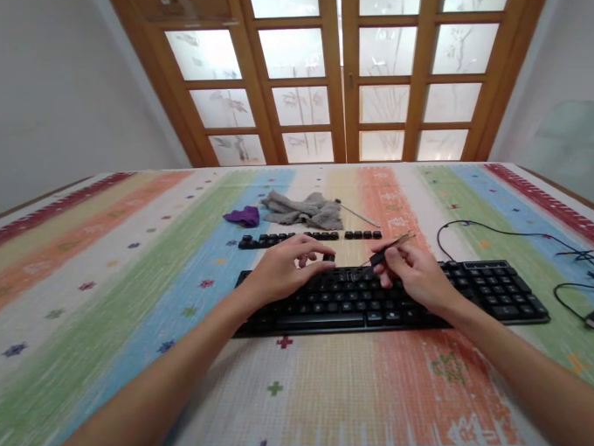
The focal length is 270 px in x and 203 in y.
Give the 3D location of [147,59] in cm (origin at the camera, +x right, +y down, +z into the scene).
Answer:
(-95.9, -141.0, 186.4)

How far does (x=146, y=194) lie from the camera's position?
0.853 metres

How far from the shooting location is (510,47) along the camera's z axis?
145.0 cm

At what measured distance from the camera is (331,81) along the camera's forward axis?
187.7 centimetres

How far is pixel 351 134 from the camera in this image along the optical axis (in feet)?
7.087

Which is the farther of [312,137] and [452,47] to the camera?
[312,137]

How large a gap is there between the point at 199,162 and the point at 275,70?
118.2cm

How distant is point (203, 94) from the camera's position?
6.727 feet

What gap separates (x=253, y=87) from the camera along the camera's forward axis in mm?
1951

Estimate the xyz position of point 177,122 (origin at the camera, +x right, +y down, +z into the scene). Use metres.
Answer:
(-0.903, -1.032, 2.225)

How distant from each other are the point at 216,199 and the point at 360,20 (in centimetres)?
183.0

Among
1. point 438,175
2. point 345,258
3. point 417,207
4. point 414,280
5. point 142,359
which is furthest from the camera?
point 438,175

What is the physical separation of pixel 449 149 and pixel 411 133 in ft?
1.289

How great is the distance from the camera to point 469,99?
176.1cm

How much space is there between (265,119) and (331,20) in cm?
94.6

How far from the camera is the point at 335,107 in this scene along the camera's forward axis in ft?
6.524

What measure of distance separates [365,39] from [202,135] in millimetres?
1522

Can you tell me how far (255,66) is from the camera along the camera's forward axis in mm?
1847

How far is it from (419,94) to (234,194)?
1817 mm

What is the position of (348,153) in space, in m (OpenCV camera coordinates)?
(0.456, -0.824, 2.321)

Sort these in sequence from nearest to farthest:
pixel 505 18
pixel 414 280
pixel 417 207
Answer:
pixel 414 280, pixel 417 207, pixel 505 18

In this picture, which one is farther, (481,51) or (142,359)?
(481,51)

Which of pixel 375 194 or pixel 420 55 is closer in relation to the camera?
pixel 375 194
